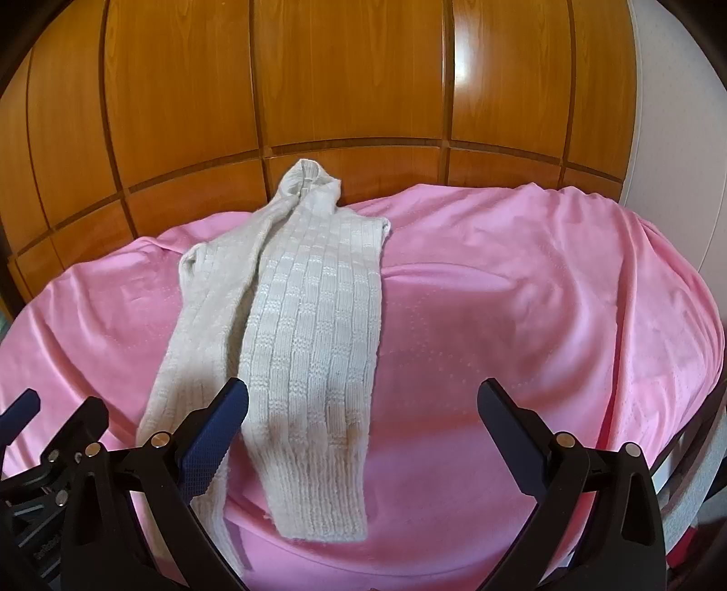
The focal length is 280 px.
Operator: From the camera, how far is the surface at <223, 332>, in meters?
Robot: about 0.224 meters
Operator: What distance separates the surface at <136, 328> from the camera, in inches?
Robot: about 11.6 inches
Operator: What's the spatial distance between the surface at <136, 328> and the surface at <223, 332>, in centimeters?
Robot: about 20.1 centimeters
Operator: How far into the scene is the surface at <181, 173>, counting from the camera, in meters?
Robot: about 0.474 meters
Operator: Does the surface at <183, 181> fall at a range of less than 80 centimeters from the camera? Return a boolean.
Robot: true
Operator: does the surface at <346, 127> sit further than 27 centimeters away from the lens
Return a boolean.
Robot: true
